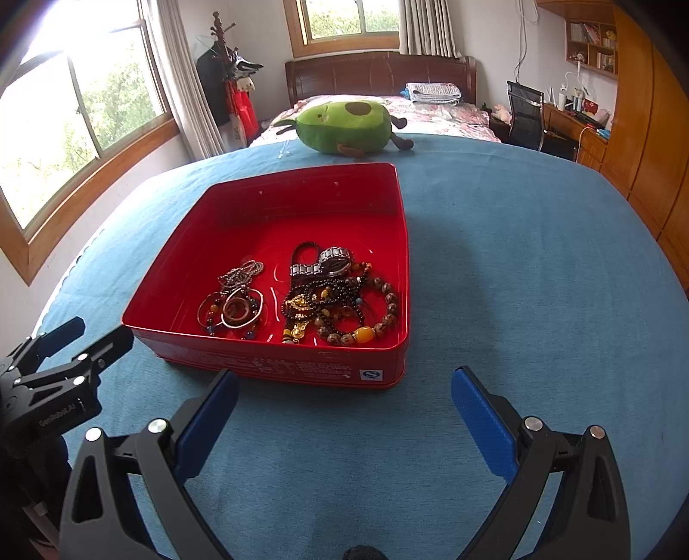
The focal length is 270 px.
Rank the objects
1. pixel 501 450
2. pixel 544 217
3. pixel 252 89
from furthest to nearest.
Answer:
pixel 252 89 > pixel 544 217 > pixel 501 450

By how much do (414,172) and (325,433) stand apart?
387mm

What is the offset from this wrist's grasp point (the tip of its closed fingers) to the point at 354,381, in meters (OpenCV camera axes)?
(0.006, 0.025, 0.051)

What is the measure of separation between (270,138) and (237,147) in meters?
0.587

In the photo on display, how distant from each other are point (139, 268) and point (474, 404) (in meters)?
0.463

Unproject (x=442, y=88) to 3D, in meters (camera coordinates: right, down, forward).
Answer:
(0.809, -1.692, 1.569)

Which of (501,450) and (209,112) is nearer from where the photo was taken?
(501,450)

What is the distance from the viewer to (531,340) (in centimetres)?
19.3

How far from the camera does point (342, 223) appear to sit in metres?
0.319

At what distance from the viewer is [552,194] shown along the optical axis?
0.328 metres

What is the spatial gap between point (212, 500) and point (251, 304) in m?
0.187

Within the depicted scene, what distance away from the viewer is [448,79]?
5.551 feet

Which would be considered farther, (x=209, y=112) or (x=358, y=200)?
(x=209, y=112)

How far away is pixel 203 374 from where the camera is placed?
0.701ft

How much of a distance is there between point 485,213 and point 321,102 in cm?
223.9

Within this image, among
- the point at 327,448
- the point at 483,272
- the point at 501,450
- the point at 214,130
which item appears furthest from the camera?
the point at 214,130

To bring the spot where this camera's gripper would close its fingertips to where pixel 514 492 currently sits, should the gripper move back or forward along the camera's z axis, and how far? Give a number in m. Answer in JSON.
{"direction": "back", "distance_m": 0.091}

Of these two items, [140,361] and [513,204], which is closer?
[140,361]

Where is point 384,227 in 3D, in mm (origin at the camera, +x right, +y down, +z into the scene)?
(48, -79, 305)

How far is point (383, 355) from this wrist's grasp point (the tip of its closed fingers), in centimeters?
2.6

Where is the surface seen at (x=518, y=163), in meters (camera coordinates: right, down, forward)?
(0.349, -0.262, 0.398)

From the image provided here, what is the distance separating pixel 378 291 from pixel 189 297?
217 mm

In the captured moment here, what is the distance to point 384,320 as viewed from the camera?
21.9 cm

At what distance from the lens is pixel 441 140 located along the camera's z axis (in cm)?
47.1

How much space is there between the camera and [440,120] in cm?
153.1

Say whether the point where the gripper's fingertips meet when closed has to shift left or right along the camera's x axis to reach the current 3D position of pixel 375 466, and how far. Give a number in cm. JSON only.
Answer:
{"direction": "right", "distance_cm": 2.0}

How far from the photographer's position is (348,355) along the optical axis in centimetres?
14.7
